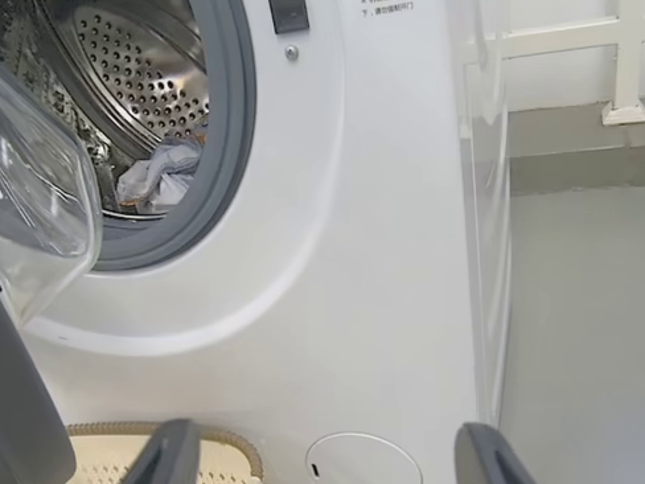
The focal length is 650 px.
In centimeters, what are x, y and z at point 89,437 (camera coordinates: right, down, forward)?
(-22.4, 18.7, 59.9)

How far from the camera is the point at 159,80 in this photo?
77.6 cm

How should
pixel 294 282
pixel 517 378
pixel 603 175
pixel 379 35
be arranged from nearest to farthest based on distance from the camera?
pixel 379 35 < pixel 294 282 < pixel 517 378 < pixel 603 175

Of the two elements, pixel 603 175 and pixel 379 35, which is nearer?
pixel 379 35

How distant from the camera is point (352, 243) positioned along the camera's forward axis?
0.444m

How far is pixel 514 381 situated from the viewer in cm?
74.7

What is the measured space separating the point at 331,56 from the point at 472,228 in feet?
0.456

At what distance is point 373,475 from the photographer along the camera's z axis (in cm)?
55.1

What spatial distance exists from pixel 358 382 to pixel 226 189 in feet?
0.589

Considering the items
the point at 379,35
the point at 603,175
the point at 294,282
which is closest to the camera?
the point at 379,35

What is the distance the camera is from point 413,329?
0.466 m

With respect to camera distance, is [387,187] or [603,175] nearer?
[387,187]

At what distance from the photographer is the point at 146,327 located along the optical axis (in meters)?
0.552

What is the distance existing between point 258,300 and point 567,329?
1.576 feet

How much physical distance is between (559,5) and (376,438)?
90.1 centimetres

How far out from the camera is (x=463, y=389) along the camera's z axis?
0.480 metres

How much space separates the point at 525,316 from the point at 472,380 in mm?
407

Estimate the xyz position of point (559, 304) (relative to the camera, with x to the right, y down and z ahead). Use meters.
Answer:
(0.317, 0.085, 0.873)

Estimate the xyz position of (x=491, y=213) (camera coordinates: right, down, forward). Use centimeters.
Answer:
(13.6, -2.2, 53.6)

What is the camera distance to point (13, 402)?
0.233 metres

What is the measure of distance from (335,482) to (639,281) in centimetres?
55.2

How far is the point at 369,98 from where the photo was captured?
394 millimetres

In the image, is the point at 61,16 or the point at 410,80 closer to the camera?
the point at 410,80
